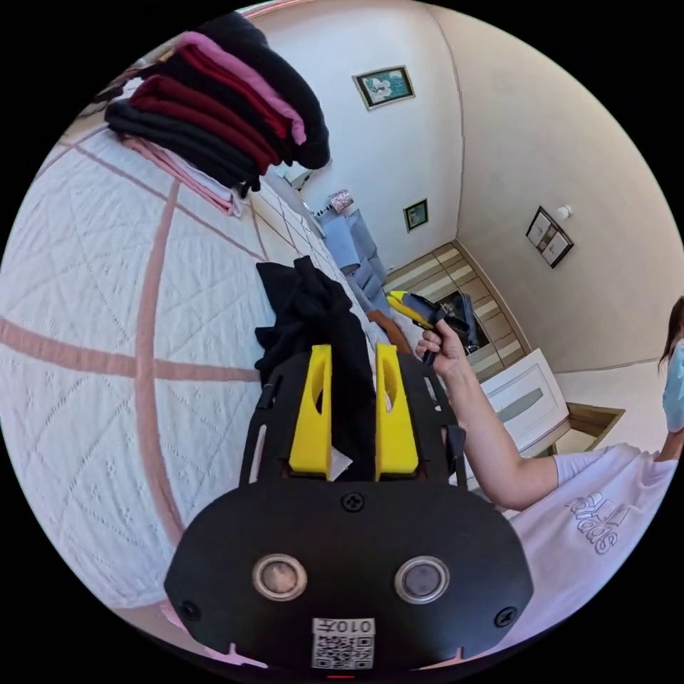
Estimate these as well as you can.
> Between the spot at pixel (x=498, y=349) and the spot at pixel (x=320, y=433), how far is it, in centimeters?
426.7 cm
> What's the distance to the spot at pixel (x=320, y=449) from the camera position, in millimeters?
66 mm
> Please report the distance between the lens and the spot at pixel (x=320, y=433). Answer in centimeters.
7.2 cm
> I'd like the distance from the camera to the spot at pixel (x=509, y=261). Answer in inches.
97.6 in
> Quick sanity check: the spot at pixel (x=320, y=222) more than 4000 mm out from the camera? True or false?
false
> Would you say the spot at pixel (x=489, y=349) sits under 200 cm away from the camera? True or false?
false
